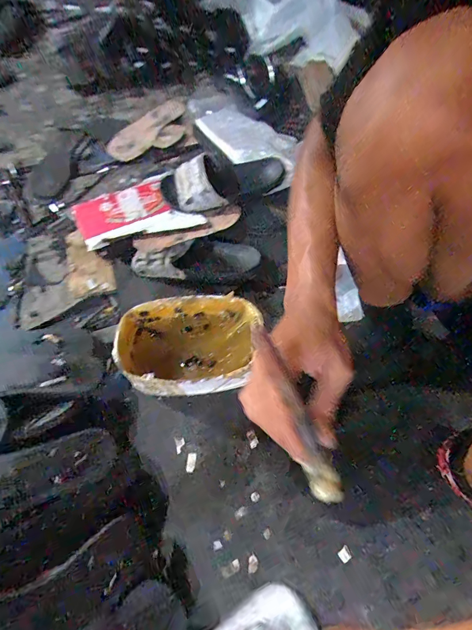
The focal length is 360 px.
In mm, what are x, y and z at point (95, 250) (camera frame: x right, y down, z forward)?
(-250, -115, 637)

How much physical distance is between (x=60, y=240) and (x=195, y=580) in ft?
1.967

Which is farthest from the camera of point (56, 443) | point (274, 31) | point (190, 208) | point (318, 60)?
point (274, 31)

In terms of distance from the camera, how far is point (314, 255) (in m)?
0.345

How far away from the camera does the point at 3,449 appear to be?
427mm

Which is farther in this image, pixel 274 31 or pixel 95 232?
pixel 274 31

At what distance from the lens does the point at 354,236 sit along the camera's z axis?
0.338 metres

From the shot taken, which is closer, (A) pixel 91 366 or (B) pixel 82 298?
(A) pixel 91 366

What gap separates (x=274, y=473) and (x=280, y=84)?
0.887 metres

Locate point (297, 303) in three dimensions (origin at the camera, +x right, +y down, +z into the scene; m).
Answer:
(0.058, -0.011, 0.342)

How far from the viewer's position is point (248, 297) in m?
0.607

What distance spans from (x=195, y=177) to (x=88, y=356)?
38.6 cm

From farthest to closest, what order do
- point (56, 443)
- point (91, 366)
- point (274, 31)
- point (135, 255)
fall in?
1. point (274, 31)
2. point (135, 255)
3. point (91, 366)
4. point (56, 443)

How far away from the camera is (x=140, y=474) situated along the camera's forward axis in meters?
0.474

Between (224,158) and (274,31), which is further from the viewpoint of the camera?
(274,31)

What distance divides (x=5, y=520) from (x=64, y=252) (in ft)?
1.466

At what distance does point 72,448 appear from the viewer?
1.506ft

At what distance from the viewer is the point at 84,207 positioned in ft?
2.373

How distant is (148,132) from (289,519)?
0.832 m

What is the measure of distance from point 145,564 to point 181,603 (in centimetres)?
5.7

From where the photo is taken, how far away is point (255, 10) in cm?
109.3

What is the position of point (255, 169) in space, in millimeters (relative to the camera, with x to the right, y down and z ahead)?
(40, -292, 720)

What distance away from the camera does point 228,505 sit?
18.28 inches
